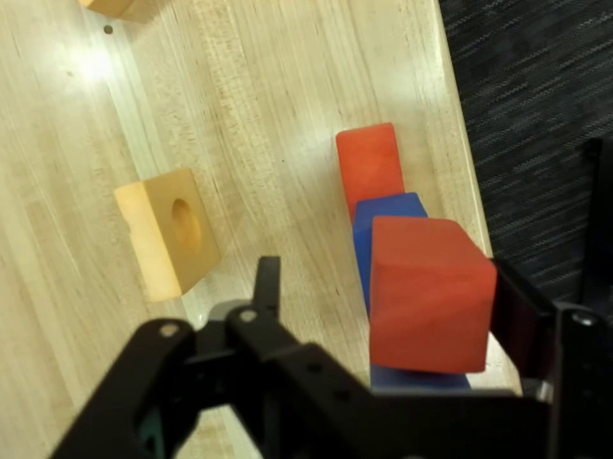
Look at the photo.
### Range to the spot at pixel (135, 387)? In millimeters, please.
91 millimeters, roughly.

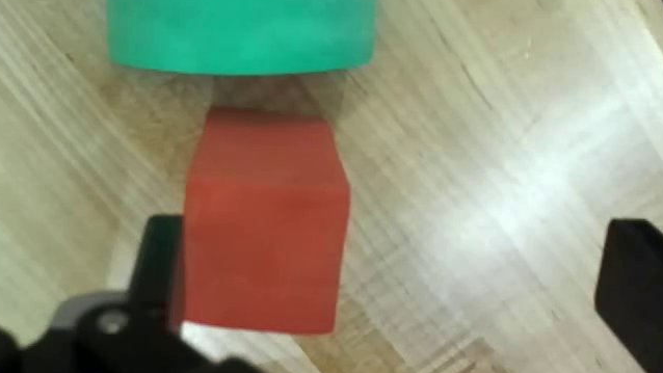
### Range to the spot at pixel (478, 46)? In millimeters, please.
240 millimeters, roughly.

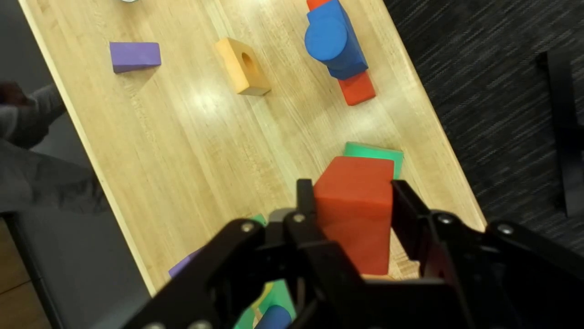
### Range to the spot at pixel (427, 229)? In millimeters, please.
124 millimeters, roughly.

